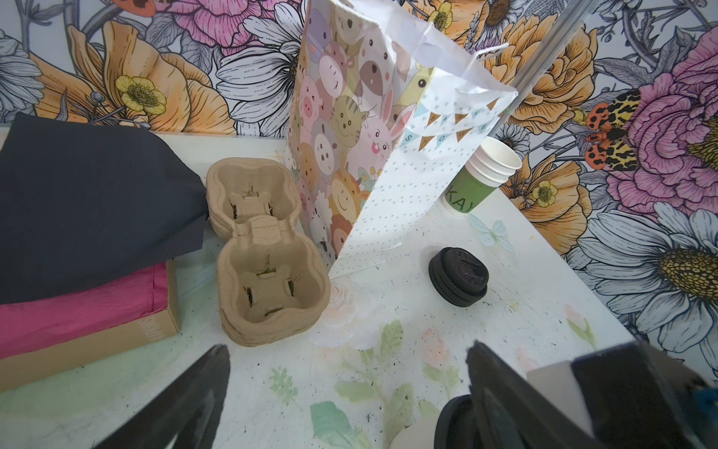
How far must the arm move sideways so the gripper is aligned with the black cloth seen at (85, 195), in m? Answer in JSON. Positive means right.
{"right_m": -0.273}
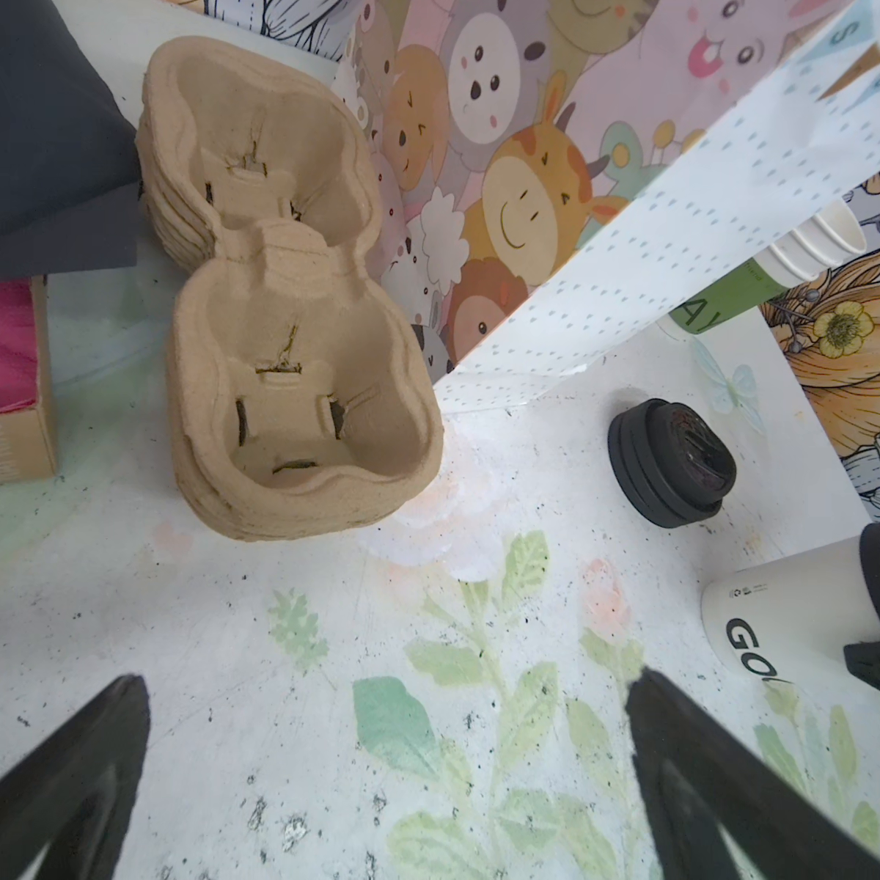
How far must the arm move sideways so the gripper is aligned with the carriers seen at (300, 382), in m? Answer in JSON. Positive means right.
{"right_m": -0.041}
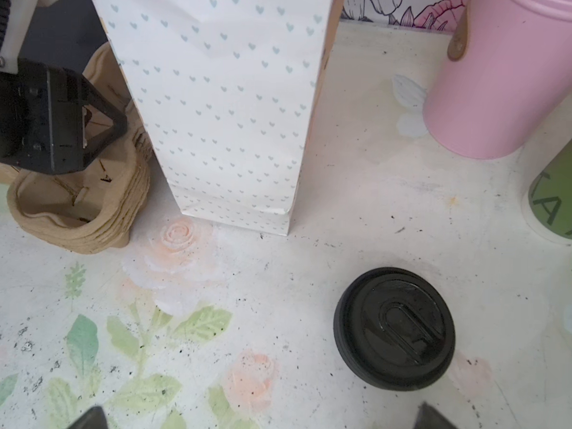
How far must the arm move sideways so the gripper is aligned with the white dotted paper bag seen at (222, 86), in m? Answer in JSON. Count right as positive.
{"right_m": -0.017}
